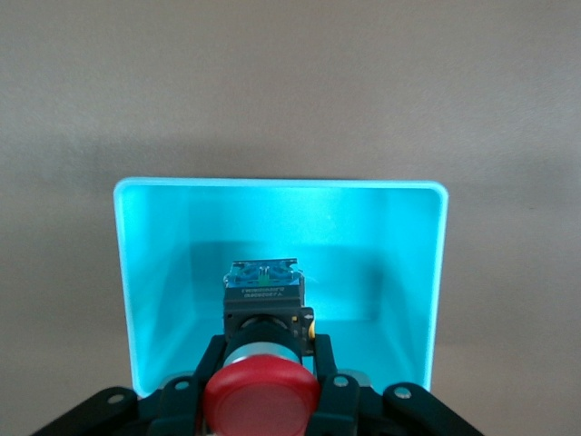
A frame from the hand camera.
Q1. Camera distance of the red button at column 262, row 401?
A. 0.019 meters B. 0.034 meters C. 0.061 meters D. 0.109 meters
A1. D

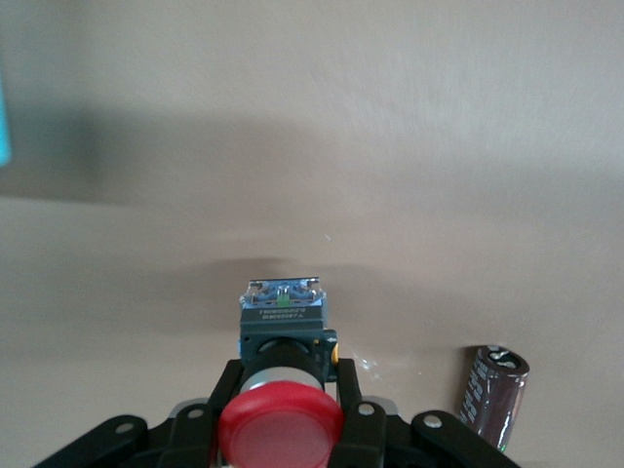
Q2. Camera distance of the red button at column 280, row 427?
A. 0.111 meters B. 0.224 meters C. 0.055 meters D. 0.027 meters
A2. A

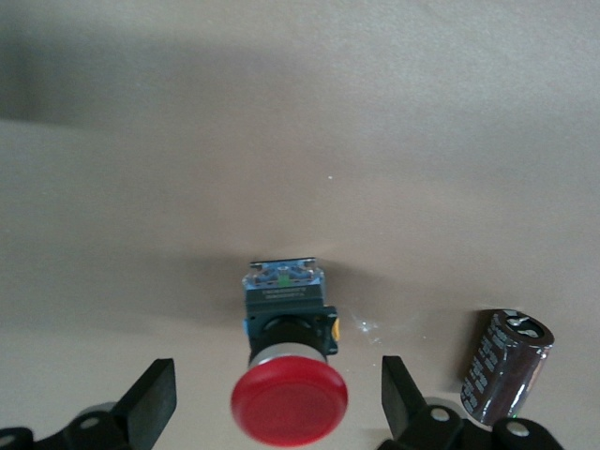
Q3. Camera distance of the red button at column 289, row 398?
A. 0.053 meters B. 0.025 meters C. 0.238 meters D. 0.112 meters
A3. D

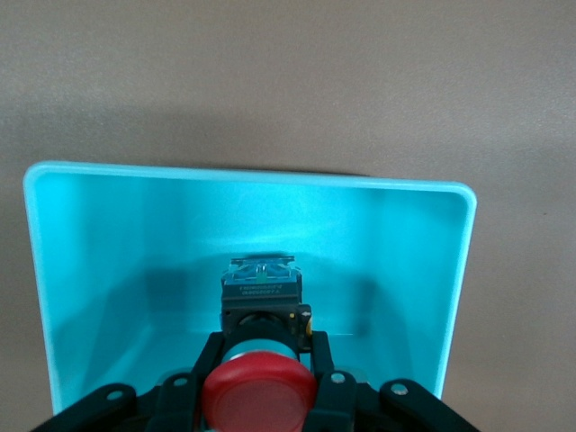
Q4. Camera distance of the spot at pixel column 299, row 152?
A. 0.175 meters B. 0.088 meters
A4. A

